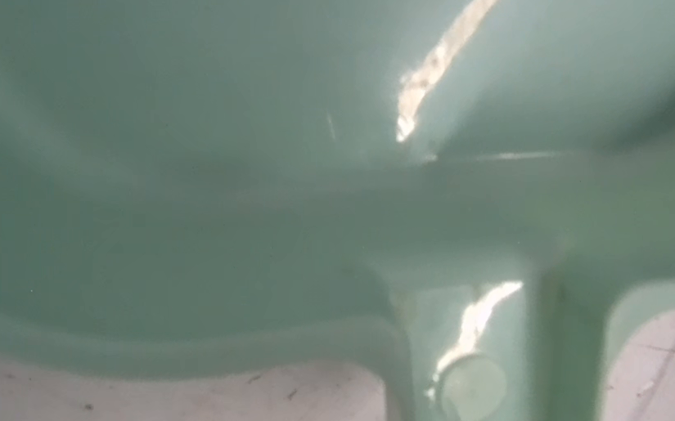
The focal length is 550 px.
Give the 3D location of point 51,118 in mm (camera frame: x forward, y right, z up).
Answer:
(82, -37, 10)

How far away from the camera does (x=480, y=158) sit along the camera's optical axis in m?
0.087

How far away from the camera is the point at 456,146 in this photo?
0.284 feet

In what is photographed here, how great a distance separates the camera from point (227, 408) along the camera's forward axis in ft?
0.378

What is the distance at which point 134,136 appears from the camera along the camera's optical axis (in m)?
0.084

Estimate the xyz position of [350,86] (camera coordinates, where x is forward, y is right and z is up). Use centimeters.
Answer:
(8.4, 0.3, 1.6)

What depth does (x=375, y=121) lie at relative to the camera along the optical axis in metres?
0.085

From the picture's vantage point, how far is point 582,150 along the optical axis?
8.7 centimetres

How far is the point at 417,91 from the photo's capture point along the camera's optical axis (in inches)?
3.34

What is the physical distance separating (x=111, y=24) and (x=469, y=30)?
1.89 inches

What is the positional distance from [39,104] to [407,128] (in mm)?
49

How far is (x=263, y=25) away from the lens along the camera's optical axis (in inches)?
3.21

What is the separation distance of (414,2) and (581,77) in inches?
1.10

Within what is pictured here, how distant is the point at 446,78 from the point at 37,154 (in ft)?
0.185

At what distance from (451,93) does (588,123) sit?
0.023m

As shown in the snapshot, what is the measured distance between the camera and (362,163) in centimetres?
8.6

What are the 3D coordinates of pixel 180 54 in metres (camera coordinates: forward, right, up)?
(0.082, -0.020, 0.019)
